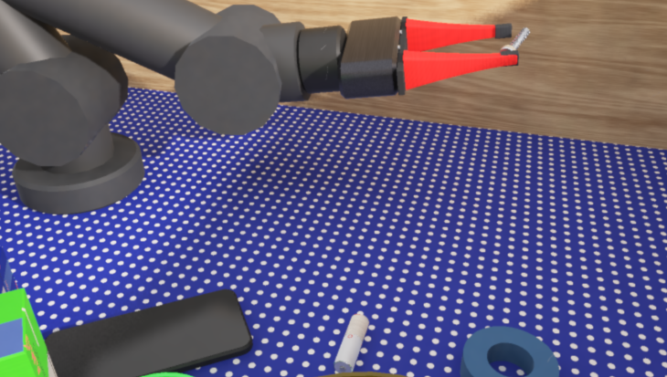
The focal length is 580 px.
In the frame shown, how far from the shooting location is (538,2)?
67.1 cm

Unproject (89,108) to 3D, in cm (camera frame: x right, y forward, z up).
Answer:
(-23.5, 55.9, 7.7)

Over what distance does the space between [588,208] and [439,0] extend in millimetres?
297

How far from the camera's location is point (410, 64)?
0.524 meters

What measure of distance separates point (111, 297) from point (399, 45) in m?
0.345

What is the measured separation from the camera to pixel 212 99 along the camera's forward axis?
55.9 centimetres

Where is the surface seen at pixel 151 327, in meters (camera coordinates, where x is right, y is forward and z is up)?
(-0.142, 0.453, -0.108)

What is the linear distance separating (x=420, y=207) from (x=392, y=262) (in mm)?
97

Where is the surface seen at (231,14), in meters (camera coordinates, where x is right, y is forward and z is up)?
(-0.103, 0.588, 0.176)

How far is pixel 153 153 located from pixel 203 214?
158 mm

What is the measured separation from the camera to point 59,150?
569 millimetres

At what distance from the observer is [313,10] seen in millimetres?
753

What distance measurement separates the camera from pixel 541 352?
1.366 feet

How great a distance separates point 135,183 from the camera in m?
0.635

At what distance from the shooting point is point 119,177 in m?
0.609

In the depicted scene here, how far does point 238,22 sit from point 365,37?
0.123 metres

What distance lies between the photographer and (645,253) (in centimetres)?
54.3
